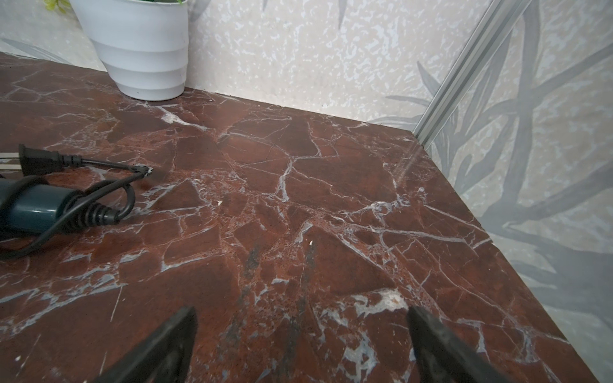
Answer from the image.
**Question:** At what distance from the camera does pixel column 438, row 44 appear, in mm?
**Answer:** 382

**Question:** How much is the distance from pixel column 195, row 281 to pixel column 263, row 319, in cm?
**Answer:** 6.0

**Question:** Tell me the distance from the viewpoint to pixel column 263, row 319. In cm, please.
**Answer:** 16.2

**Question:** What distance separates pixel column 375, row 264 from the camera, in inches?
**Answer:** 8.5

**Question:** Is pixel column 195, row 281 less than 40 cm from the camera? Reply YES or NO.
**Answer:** YES

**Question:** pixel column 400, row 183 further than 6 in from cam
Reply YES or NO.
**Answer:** YES

